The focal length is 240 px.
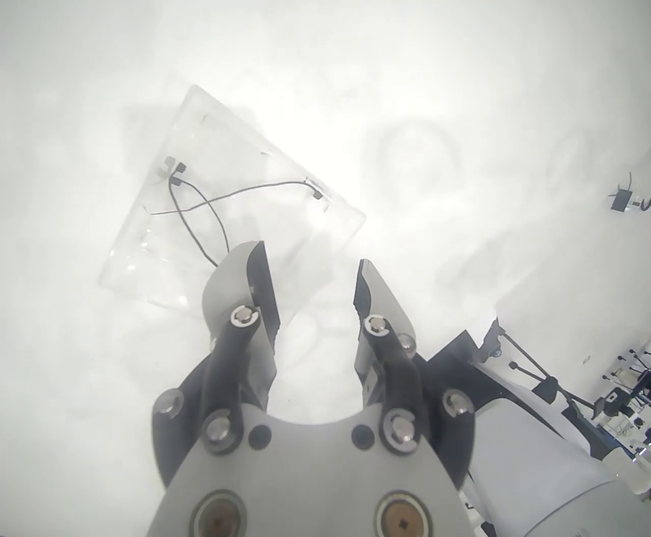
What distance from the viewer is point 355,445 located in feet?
0.189

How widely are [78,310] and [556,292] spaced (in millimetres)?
2481

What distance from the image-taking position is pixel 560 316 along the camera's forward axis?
188.6 centimetres

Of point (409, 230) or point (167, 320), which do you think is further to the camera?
point (409, 230)

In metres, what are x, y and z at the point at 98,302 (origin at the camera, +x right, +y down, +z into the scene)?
(-0.139, 0.022, 0.149)

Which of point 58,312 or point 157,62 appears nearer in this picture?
point 157,62

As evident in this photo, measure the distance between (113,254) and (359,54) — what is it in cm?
18.6

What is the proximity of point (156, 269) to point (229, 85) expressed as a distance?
0.378 feet

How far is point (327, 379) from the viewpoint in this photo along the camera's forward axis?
24.7 cm

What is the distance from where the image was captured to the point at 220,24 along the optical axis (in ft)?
0.363

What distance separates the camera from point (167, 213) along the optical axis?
140mm

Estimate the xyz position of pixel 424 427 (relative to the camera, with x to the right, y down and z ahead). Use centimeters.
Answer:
(2.9, 4.3, 6.4)

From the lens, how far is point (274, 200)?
15.6cm

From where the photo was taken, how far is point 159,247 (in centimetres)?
14.7

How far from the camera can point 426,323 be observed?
25.3 centimetres

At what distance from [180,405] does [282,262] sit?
0.383 feet

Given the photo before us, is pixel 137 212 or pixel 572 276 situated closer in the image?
pixel 137 212
